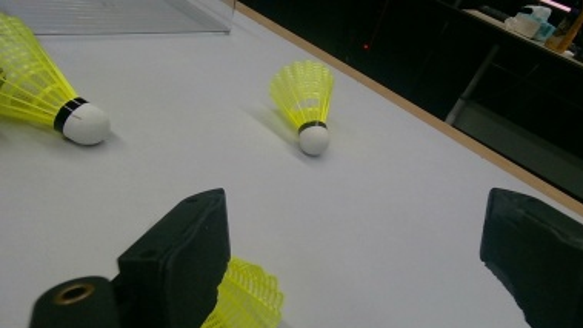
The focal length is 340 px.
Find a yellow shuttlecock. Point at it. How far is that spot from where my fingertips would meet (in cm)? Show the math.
Where the fingertips would meet: pixel (352, 204), depth ≈ 11.2 cm
Yellow shuttlecock: pixel (302, 82), depth ≈ 29.9 cm
Ahead = object depth − fingertip depth = 29.9 − 11.2 = 18.7 cm
Right of the fingertips ≈ -3.0 cm
Down from the fingertips ≈ -9.8 cm
Distance = √(ahead² + right² + down²) = √(18.7² + (-3.0)² + (-9.8)²) = 21.3 cm
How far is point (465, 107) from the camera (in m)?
1.654
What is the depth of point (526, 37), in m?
1.120
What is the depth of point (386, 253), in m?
0.240
